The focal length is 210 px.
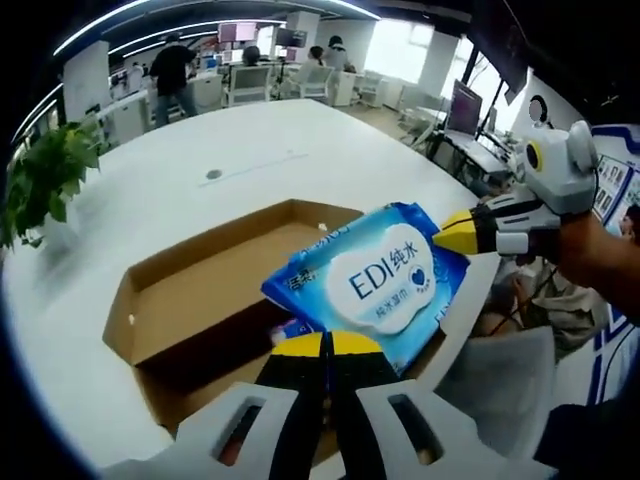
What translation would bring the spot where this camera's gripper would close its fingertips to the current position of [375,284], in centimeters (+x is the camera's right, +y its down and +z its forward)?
(3.7, -1.7, 2.4)

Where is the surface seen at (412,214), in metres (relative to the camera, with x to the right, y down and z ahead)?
(0.083, -0.023, 0.196)

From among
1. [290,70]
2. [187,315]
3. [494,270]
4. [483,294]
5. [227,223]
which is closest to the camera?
[187,315]

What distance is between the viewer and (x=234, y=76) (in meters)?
1.609

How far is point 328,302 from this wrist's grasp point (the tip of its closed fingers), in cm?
1.2

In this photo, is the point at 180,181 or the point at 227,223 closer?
the point at 227,223

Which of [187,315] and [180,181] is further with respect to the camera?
[180,181]

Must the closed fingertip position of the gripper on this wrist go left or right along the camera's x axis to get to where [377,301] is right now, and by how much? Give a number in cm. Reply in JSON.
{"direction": "right", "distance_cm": 3.8}

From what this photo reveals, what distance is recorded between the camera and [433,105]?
3.268 meters

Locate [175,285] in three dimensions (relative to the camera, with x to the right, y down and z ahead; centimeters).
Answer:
(-20.4, 6.3, 22.3)

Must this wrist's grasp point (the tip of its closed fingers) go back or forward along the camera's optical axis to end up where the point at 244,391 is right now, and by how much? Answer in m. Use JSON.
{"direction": "back", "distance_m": 0.073}

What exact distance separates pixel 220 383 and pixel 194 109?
9.579 feet

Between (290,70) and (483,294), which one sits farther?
(290,70)

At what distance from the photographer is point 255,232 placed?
324mm

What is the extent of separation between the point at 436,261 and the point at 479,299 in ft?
0.880

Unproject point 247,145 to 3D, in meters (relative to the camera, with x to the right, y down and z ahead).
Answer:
(-0.237, -0.273, 0.549)

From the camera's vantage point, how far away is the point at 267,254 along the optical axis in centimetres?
27.4

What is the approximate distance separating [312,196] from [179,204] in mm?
289

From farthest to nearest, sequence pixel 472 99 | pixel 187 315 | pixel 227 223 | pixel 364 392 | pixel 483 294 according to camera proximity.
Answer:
pixel 472 99, pixel 483 294, pixel 227 223, pixel 187 315, pixel 364 392

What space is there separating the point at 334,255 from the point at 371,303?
0.043 metres

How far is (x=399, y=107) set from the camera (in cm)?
390.0

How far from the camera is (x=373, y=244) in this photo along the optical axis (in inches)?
6.43

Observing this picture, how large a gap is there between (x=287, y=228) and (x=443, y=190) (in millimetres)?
498

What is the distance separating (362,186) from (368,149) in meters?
0.236

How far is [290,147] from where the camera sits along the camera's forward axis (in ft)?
1.855

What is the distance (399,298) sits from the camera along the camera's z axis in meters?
0.151

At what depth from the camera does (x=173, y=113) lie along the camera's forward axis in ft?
5.986
